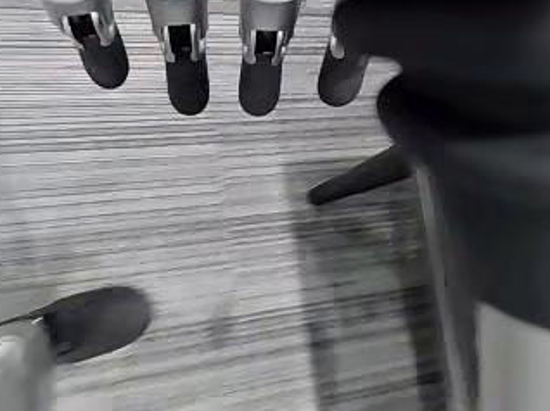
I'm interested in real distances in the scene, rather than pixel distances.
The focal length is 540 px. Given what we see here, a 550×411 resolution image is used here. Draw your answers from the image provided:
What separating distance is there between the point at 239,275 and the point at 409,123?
1.795ft

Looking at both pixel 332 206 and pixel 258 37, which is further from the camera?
pixel 332 206

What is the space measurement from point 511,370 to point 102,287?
528 mm

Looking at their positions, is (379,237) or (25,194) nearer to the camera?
(25,194)

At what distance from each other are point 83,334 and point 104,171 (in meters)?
0.170

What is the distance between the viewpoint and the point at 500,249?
7.3 cm

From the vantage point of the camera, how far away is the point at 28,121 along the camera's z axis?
552mm

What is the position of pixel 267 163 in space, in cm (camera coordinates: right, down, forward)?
(-0.9, -5.0, 63.4)

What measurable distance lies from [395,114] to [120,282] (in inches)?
20.79

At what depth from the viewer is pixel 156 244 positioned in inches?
22.90

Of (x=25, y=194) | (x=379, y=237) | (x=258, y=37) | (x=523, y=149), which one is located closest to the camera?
(x=523, y=149)

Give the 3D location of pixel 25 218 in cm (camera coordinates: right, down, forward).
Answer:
(-25.6, 1.3, 54.1)

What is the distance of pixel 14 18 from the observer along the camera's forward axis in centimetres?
55.8

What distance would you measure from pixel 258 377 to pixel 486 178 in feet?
1.896

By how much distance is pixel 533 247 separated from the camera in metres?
0.070

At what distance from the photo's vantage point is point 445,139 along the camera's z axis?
6.9 centimetres

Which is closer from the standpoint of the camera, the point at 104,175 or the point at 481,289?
the point at 481,289

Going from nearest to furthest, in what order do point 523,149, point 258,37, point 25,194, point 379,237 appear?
1. point 523,149
2. point 258,37
3. point 25,194
4. point 379,237

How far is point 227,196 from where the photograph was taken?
2.014ft

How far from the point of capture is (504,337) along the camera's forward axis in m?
0.080

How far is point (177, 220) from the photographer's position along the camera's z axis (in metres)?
0.592

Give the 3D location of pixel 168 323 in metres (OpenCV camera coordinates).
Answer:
(-0.114, 0.126, 0.579)
